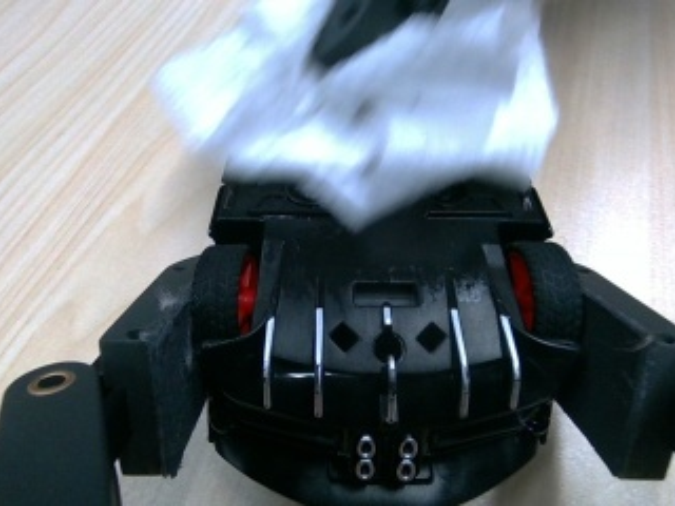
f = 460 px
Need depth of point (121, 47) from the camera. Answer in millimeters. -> 203 millimeters
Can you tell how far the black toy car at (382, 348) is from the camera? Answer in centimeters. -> 7 centimeters
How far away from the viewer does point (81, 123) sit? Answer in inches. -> 7 inches
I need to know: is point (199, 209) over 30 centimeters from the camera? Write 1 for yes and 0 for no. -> 0
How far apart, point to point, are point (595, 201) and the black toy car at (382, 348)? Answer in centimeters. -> 10 centimeters
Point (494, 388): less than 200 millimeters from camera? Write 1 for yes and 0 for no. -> 1
